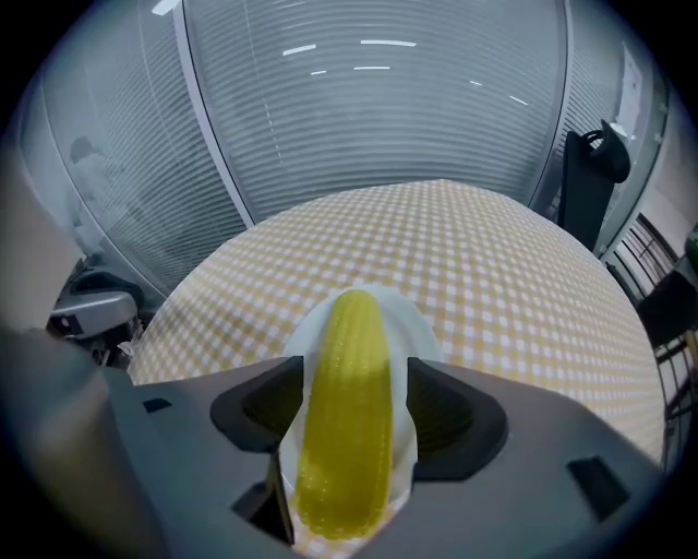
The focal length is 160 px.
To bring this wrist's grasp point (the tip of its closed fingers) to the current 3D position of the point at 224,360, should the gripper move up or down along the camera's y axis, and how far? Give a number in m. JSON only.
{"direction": "down", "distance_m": 0.032}

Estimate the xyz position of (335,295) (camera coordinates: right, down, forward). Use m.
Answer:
(-0.016, 0.017, 0.175)

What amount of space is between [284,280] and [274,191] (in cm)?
38.6

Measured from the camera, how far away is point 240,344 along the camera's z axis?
0.15 m

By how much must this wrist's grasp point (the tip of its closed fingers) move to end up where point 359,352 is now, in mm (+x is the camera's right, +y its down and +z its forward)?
(13, -9, -12)

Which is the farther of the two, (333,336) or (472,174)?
(472,174)

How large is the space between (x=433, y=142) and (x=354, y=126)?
212mm

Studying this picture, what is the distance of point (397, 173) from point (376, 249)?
0.34 m

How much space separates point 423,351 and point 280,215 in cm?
34.8

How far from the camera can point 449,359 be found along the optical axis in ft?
0.39

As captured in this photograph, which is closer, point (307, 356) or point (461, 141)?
point (307, 356)

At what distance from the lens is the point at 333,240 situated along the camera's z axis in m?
0.24

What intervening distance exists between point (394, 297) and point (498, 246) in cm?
19.8

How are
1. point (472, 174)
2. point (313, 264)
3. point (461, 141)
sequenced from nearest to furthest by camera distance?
point (313, 264) → point (461, 141) → point (472, 174)

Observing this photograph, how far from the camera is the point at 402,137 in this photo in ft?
1.10

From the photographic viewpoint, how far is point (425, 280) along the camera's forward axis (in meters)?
0.17

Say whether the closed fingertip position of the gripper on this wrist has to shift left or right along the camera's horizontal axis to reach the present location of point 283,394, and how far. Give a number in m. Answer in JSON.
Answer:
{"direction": "left", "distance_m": 0.027}

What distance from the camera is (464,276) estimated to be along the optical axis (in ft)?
0.56

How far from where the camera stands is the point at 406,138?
0.34 meters

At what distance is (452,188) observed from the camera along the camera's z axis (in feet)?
1.08

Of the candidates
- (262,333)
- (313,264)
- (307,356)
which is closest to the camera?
(307,356)

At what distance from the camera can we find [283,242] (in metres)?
0.25

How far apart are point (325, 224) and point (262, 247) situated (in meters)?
0.11

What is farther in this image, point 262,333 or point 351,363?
point 262,333

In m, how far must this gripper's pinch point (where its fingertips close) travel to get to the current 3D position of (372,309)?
0.04

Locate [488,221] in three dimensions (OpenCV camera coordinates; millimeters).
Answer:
(247, -104, 236)

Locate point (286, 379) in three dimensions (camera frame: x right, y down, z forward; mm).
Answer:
(-33, 52, 75)
